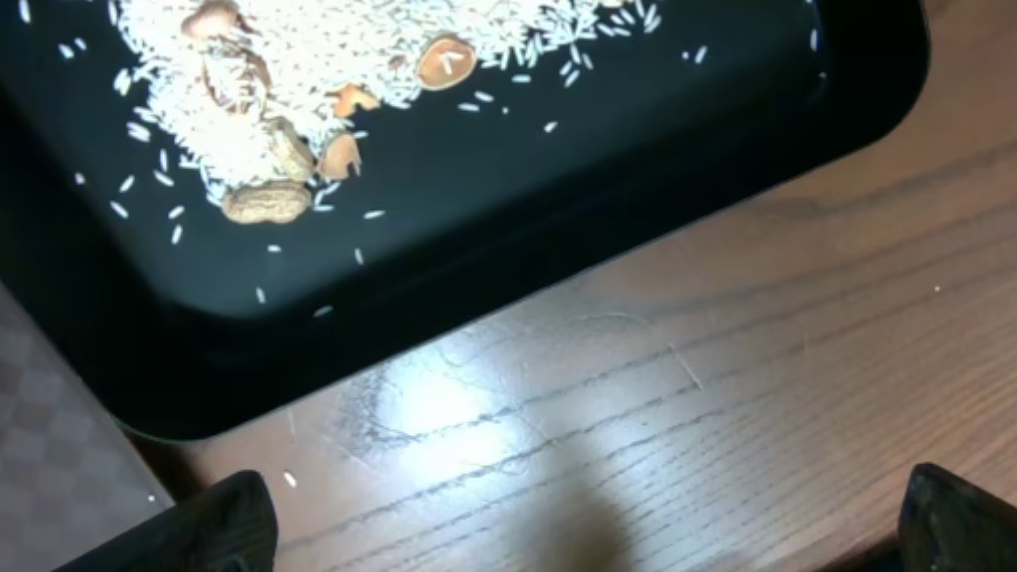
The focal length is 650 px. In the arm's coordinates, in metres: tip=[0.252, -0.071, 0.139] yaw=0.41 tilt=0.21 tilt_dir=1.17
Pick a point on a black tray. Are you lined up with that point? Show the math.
Black tray: at (514, 201)
Spot straight below the gripper: (520, 294)
Gap right in the picture ≈ 0.000 m
Gap up in the picture ≈ 0.025 m
Picture right, in the arm's axes = (cos(yaw), sin(yaw)) = (cos(0.41), sin(0.41)) = (0.917, 0.399)
Picture up, in the arm's axes = (-sin(yaw), cos(yaw)) = (-0.399, 0.917)
Move = gap right × picture right + gap up × picture up = 0.000 × (0.917, 0.399) + 0.025 × (-0.399, 0.917) = (-0.010, 0.023) m
Goal = tip + move = (0.252, -0.071) + (-0.010, 0.023) = (0.242, -0.048) m
Length of the move = √((-0.010)² + 0.023²) = 0.025 m
Lined up (within 0.02 m)? 0.025 ≥ 0.02, so no
